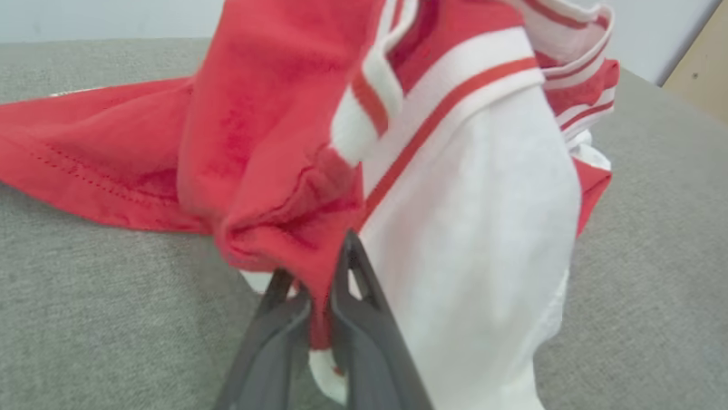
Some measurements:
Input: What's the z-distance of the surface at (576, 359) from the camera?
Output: 17.0 centimeters.
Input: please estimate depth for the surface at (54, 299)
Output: 12.3 centimeters.
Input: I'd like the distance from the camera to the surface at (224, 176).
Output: 11.9 centimeters.
